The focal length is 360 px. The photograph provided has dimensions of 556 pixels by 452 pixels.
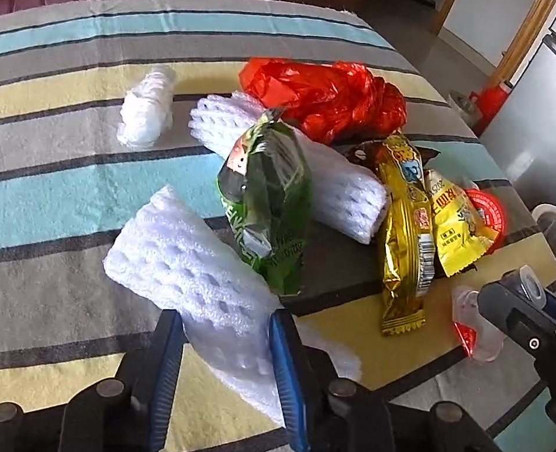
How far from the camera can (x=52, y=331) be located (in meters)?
0.122

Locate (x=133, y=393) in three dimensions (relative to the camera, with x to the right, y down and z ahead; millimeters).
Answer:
(-32, 39, 71)

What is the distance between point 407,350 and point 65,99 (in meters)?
0.255

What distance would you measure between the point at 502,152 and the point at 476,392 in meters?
0.829

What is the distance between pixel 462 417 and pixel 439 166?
0.749ft

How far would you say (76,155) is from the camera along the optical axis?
0.176 metres

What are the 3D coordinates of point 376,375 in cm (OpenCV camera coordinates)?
(4.7, 6.8, 15.3)

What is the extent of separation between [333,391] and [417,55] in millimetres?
2154

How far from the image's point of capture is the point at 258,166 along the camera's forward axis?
132mm

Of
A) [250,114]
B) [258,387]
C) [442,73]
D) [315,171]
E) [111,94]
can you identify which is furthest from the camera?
[442,73]

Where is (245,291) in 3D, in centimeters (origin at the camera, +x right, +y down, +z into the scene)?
(-1.0, 2.2, 11.7)

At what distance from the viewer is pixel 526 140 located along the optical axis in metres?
0.712

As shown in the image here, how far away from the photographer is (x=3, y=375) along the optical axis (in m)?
0.104

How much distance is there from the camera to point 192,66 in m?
0.252

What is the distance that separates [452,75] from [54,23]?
6.950 feet

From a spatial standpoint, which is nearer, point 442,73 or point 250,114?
point 250,114

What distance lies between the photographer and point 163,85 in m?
0.188

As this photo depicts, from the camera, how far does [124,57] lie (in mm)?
240

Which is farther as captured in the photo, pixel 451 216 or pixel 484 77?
pixel 484 77

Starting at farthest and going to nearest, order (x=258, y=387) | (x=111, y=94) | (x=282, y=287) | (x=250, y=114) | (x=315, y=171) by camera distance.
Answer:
(x=111, y=94) > (x=250, y=114) > (x=315, y=171) > (x=282, y=287) > (x=258, y=387)

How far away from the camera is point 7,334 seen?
0.114m

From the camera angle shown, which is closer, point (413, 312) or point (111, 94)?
point (413, 312)

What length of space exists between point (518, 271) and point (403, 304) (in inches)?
2.49
